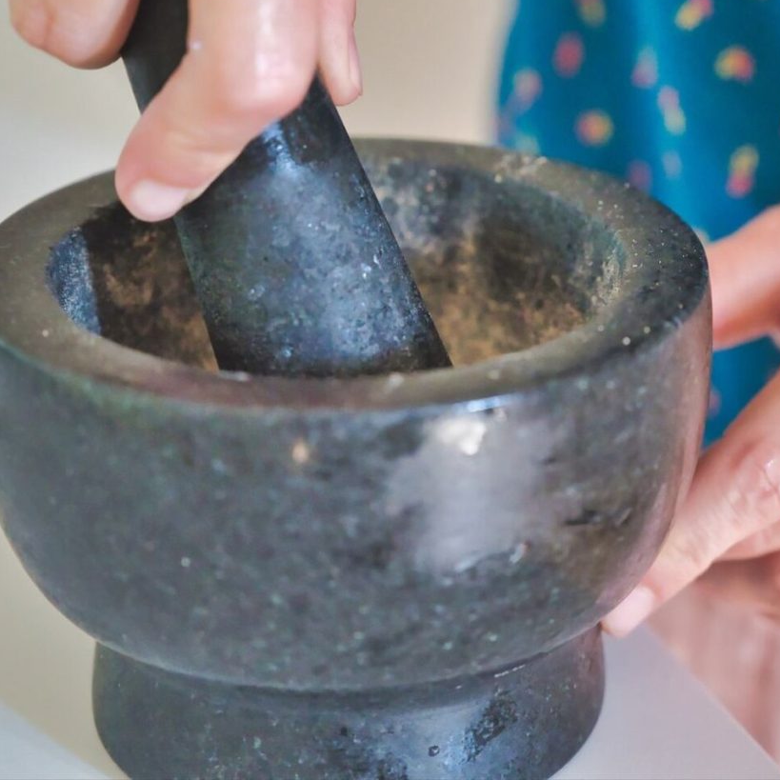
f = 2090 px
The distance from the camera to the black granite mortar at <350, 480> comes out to 372 mm.
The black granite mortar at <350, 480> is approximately 133 mm in width.
